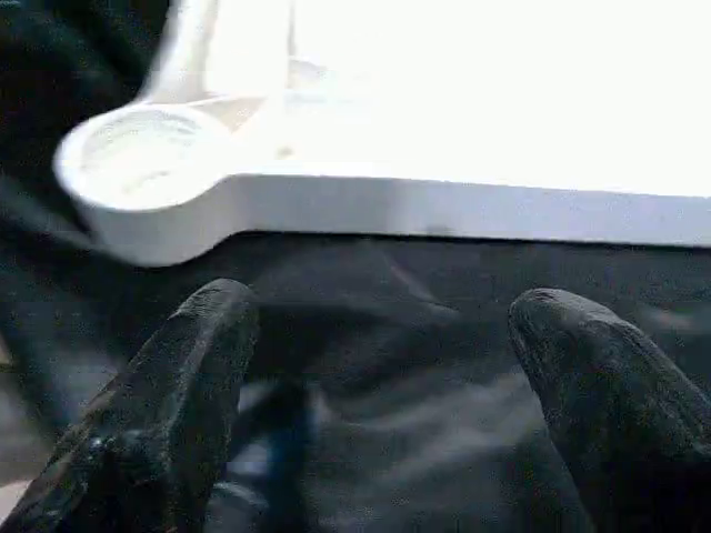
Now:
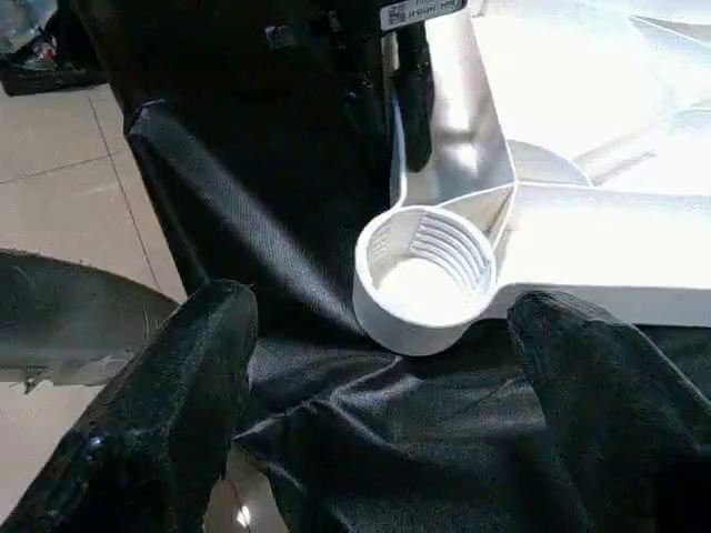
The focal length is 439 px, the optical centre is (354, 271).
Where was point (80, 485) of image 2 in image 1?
on the gripper
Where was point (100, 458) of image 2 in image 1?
on the gripper
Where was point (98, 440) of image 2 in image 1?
on the gripper
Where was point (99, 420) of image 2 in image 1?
on the gripper
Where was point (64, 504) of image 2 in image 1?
on the gripper
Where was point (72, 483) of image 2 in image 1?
on the gripper
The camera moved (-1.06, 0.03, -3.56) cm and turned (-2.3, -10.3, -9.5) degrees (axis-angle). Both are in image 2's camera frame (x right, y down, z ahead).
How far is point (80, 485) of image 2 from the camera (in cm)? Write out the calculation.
Match in image 1: it moves with the camera, so can't triangulate
Estimated depth: about 5.4 cm
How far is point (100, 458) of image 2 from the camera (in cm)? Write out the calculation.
Match in image 1: it moves with the camera, so can't triangulate
Estimated depth: about 5.7 cm
